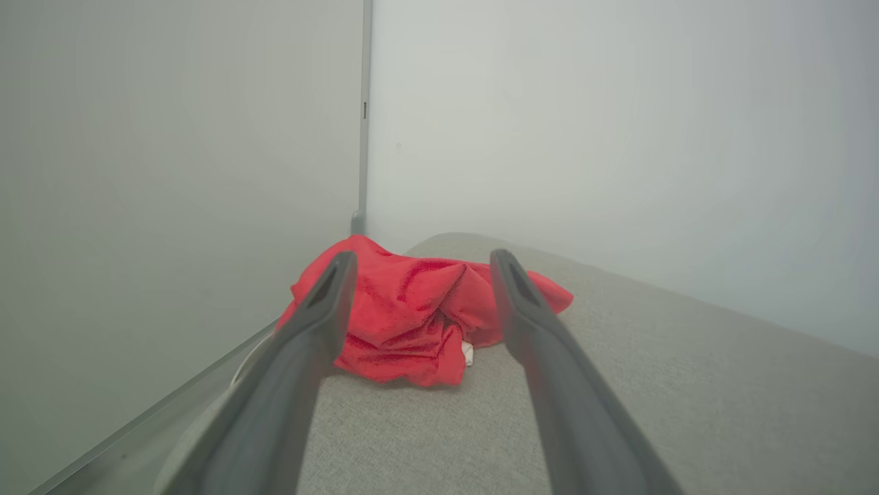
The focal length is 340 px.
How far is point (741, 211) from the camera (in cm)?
53.1
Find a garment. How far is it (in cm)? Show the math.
Position in the image: (422, 310)
Endpoints: (378, 381), (407, 256)
Span in the image = sqrt((407 - 378)**2 + (381 - 256)**2) = 128 px
True span ~ 10.6 cm
Distance = focal length * true span / span in the image = 340 * 10.6 / 128 = 28.2 cm
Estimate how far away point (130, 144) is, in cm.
42.1
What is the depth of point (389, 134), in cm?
81.8
